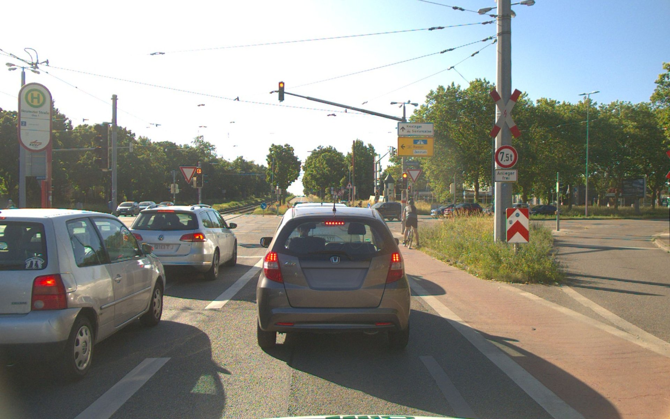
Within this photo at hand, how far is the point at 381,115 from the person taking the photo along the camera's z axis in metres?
25.9

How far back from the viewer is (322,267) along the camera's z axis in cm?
574

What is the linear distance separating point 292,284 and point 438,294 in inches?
200

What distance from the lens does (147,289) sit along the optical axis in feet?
21.9

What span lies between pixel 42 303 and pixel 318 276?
2.50m

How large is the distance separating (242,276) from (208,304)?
358 centimetres

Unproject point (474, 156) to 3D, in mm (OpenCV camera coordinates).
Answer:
(17692, -6181, 74431)

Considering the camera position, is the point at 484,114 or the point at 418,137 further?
the point at 484,114

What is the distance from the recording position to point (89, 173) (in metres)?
76.3

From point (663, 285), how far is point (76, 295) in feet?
37.1

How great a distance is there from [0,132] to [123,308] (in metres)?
66.3

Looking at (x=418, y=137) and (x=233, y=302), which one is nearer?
(x=233, y=302)

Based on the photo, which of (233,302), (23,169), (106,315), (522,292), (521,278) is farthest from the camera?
(23,169)

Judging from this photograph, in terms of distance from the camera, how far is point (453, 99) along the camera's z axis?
256ft

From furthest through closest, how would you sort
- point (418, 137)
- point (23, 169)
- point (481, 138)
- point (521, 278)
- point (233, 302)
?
point (481, 138) → point (23, 169) → point (418, 137) → point (521, 278) → point (233, 302)

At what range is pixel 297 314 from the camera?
5671mm

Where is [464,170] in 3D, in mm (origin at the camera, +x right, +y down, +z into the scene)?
(16421, -4541, 74527)

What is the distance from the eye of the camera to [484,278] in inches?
493

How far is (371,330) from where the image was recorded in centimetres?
562

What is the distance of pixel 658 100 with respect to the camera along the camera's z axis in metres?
49.0

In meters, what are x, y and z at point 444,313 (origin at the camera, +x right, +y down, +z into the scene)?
(1.53, 1.51, 8.34)

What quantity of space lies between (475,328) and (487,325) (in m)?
0.20
